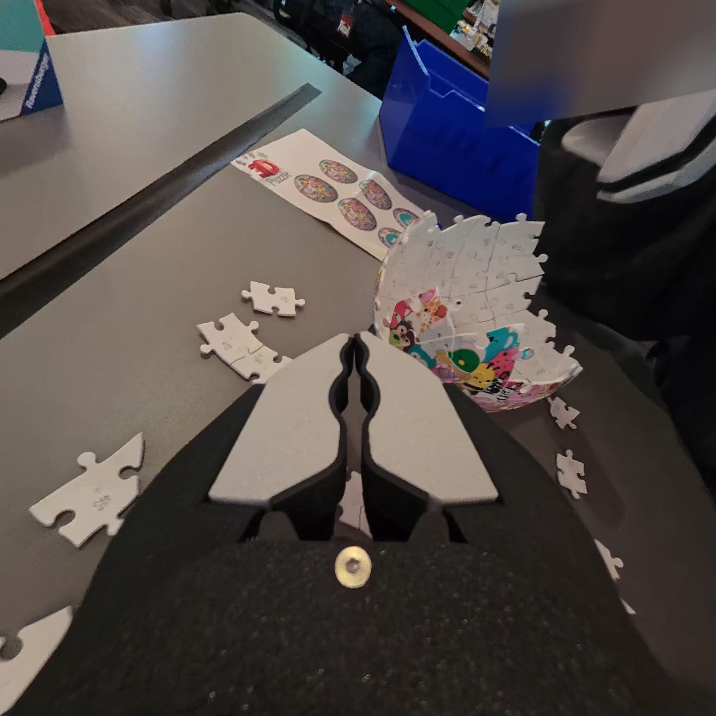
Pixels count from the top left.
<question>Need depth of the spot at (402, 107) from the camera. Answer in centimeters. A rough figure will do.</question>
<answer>Approximately 39 centimeters</answer>
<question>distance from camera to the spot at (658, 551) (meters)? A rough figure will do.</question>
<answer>Approximately 0.24 meters</answer>
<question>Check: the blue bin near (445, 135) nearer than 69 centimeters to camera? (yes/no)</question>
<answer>Yes</answer>
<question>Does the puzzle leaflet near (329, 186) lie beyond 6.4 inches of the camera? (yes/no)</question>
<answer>Yes</answer>
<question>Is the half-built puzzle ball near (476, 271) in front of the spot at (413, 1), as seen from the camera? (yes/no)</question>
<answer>Yes</answer>
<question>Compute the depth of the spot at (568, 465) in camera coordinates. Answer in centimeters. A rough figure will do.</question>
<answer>Approximately 25 centimeters</answer>
